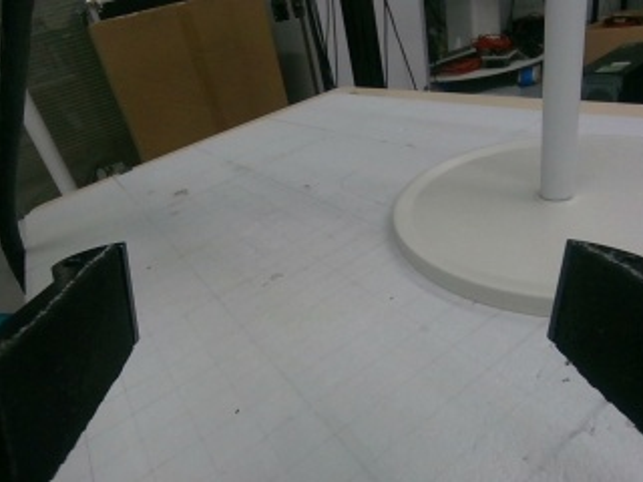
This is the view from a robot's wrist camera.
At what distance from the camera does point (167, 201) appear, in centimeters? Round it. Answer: ~47 centimeters
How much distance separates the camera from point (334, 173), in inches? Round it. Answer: ~17 inches
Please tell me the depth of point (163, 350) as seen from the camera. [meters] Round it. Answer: ~0.25 meters
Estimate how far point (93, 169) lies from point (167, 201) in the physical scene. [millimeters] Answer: ~2169 millimeters
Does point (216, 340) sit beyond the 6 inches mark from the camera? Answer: yes
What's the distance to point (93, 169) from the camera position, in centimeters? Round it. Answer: ~232 centimeters
